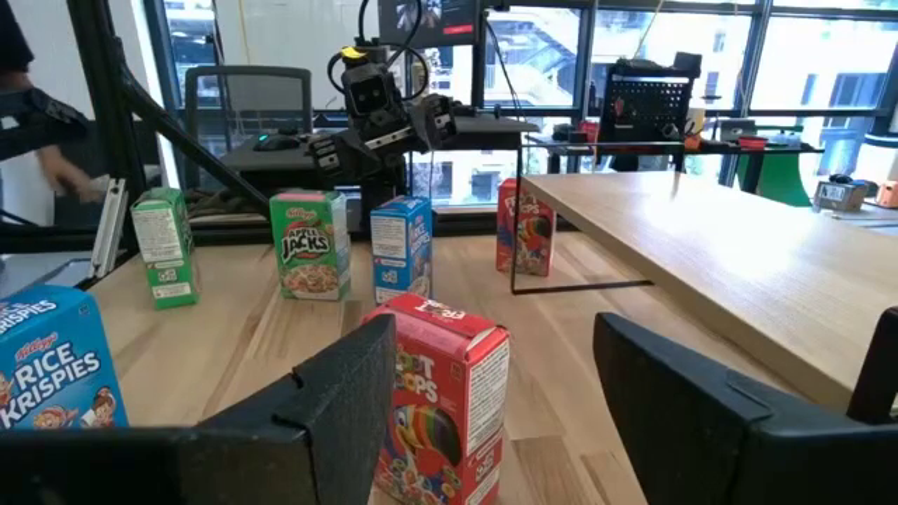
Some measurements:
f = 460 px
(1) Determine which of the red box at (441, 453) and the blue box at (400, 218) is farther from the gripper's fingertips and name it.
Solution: blue box
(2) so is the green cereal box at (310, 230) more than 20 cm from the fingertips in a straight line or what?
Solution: yep
